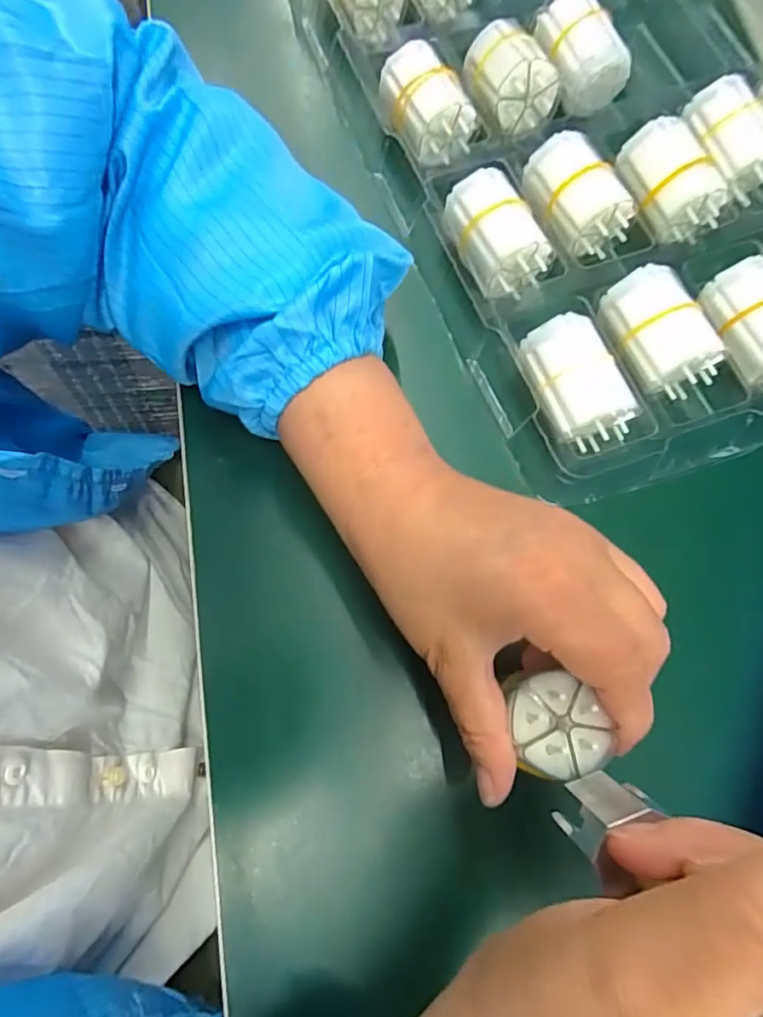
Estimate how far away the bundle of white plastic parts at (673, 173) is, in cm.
31.5
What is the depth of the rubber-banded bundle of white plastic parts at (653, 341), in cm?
28.9
